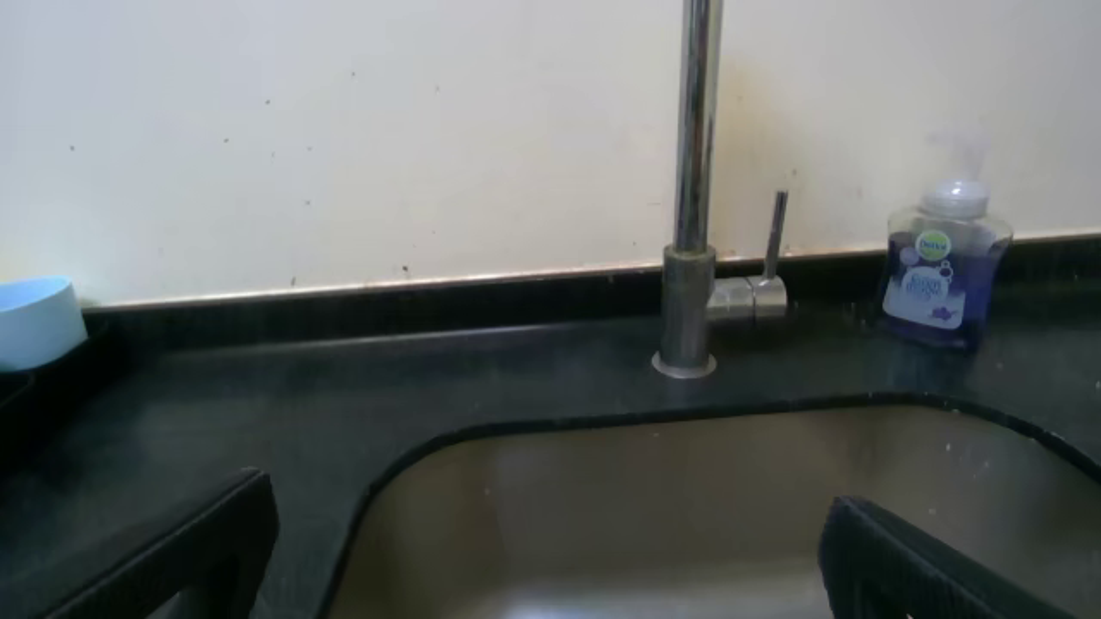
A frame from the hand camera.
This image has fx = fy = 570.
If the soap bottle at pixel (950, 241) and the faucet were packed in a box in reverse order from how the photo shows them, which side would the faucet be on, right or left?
Right
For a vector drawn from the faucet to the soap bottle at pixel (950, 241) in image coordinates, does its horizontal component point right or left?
Right
